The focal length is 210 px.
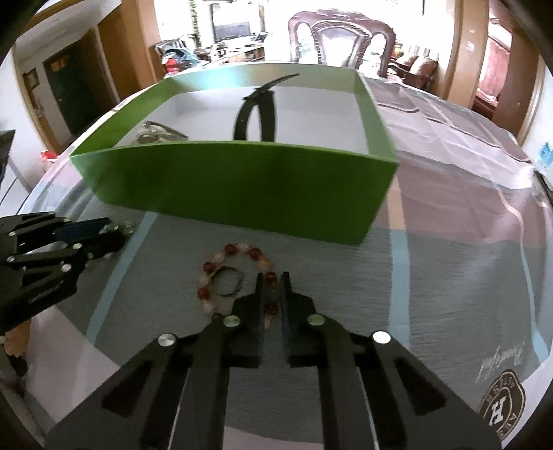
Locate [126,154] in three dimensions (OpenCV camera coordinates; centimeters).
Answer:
(-9.8, -4.8, 11.2)

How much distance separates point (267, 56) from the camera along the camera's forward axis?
357.8 centimetres

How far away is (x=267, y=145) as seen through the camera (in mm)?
91

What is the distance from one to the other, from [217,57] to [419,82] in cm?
290.8

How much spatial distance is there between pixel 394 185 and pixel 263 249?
0.137 m

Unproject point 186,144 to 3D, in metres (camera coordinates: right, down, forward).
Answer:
(-0.045, -0.042, 0.099)

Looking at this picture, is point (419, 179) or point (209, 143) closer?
point (209, 143)

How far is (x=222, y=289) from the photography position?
0.129m

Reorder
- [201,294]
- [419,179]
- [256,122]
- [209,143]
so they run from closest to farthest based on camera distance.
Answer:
1. [209,143]
2. [201,294]
3. [419,179]
4. [256,122]

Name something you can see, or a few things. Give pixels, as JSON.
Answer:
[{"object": "red-and-cream bead bracelet", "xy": [234, 276]}]

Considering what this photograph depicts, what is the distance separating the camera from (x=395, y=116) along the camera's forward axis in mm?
266

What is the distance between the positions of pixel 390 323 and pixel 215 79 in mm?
335

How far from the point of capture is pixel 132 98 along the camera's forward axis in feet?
1.445

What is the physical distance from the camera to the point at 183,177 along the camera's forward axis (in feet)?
0.399

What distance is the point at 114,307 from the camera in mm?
119

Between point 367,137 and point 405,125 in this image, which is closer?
point 367,137

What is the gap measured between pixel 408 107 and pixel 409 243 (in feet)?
1.035

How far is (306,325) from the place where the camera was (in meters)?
0.077
